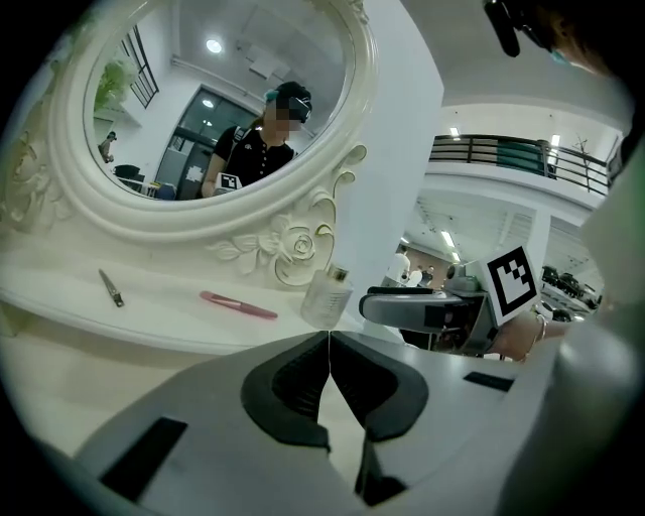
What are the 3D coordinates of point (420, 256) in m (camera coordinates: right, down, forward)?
(2.831, -0.030, 4.077)

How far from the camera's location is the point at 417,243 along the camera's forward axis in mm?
3965

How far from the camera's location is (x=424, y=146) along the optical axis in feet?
1.516

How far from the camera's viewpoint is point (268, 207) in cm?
20.5

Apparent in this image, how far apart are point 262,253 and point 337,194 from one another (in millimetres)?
174

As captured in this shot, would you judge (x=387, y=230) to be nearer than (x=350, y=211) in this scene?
No

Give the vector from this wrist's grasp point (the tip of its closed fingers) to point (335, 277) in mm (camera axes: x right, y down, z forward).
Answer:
(7, -23, 115)

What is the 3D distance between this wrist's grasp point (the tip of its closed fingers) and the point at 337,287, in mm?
107

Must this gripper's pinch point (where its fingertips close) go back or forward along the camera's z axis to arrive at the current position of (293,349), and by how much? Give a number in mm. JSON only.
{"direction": "back", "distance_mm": 32}

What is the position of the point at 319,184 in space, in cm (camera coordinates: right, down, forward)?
(-0.9, -12.4, 24.5)

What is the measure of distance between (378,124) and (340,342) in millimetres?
478

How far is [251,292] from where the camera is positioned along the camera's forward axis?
22.9 cm

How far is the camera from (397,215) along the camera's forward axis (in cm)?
48.8

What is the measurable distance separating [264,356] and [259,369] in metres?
0.013

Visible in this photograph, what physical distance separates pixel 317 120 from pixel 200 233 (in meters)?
0.276

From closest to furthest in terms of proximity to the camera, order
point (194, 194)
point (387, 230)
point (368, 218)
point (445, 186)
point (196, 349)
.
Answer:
1. point (196, 349)
2. point (194, 194)
3. point (368, 218)
4. point (387, 230)
5. point (445, 186)

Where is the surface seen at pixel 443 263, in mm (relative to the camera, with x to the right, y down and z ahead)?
(3296, 168, 3600)

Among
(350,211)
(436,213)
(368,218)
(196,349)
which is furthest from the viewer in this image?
(436,213)

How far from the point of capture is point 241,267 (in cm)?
22.4

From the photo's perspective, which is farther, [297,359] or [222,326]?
[222,326]

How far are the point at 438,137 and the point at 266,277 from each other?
3.904 m

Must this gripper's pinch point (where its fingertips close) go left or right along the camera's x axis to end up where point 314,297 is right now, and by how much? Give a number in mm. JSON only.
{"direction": "left", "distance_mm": 23}

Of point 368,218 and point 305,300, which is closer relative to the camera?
point 305,300

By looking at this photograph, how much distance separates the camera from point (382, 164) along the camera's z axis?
36.9cm

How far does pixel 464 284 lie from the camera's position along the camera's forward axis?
0.415 ft

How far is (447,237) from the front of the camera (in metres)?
3.277

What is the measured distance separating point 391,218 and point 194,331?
543mm
